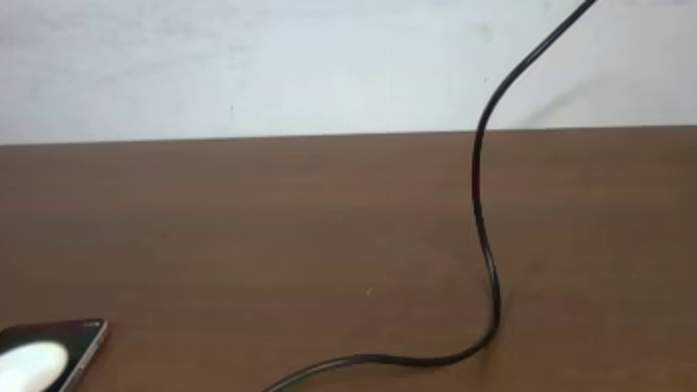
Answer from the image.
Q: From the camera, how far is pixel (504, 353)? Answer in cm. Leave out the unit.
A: 34.9
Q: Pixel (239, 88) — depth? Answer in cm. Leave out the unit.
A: 69.2
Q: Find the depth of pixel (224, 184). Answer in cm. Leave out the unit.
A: 61.4
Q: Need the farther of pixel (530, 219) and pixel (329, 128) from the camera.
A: pixel (329, 128)
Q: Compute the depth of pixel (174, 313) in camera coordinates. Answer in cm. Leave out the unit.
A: 44.3
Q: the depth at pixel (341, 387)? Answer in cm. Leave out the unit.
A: 35.1
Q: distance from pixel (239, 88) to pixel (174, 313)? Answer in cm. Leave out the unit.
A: 31.2
